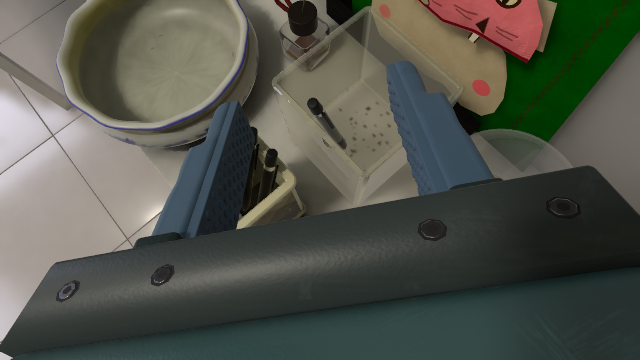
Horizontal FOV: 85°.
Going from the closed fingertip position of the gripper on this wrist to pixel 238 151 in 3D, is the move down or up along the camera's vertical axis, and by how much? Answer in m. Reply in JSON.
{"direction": "down", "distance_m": 0.022}

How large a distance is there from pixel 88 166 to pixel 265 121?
1413 millimetres

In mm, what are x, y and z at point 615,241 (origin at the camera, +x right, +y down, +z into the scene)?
(43, 9, 51)

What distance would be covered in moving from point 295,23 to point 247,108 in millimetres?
109

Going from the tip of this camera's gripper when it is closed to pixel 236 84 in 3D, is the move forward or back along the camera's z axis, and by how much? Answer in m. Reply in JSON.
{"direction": "forward", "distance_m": 0.214}

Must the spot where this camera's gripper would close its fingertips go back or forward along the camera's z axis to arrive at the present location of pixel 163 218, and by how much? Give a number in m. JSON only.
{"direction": "back", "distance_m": 0.049}

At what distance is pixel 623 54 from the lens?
0.235 meters

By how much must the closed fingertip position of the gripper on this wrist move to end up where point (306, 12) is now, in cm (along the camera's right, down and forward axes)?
(-1.2, -14.1, 21.6)

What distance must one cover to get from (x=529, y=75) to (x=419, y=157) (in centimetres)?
25.8

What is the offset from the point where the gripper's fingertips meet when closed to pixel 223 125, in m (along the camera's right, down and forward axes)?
(-0.035, 0.012, -0.016)

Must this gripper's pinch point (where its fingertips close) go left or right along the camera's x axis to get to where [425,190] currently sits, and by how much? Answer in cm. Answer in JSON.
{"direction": "right", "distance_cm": 3.0}

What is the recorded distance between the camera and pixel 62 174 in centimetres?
148.1

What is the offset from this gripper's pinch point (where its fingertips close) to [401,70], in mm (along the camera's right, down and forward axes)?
(32, -8, -19)

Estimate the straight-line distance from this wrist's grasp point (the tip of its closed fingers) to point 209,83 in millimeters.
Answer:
304

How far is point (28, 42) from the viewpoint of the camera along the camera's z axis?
1.675 metres

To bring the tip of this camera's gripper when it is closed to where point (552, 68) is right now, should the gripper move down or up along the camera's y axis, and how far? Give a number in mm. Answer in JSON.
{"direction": "up", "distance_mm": 54}

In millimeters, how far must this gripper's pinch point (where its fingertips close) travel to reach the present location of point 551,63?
224

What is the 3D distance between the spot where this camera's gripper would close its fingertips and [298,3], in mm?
268

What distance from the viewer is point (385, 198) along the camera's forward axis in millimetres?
375

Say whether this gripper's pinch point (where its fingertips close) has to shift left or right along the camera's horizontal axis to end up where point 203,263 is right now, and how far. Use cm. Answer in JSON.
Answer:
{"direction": "left", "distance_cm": 2.0}
